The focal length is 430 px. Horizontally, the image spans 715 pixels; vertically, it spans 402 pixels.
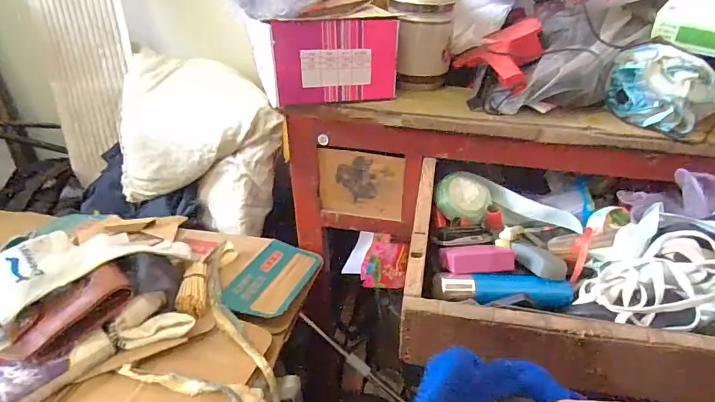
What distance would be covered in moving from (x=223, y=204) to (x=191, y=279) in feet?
1.130

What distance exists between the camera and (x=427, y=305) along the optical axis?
41.8cm

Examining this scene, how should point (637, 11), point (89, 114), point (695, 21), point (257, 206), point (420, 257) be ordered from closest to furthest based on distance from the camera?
point (420, 257)
point (695, 21)
point (637, 11)
point (257, 206)
point (89, 114)

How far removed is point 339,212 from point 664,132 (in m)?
0.462

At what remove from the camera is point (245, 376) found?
496 millimetres

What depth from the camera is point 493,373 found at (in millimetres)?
254

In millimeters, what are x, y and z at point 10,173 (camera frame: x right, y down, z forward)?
(-973, -76, 1295)

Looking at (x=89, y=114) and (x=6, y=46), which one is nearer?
(x=89, y=114)

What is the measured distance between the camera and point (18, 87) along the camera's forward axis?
128.8 centimetres

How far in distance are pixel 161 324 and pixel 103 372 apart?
0.229 feet

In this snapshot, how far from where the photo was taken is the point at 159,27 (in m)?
1.118

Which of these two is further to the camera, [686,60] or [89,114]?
[89,114]

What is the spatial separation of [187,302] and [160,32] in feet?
2.778

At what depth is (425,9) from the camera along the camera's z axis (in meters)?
0.585

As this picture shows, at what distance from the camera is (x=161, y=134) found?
0.913 metres

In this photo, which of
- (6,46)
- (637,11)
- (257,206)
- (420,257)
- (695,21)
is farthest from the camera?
(6,46)

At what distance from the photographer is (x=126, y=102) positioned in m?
0.953

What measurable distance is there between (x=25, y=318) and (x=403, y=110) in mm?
486

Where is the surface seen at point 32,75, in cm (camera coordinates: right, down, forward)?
(-89.9, -34.9, 128.4)

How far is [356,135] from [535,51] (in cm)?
27.4

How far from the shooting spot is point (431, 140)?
586 millimetres

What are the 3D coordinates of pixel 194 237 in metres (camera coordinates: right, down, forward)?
(-0.273, 0.063, 0.748)

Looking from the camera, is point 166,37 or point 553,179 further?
point 166,37
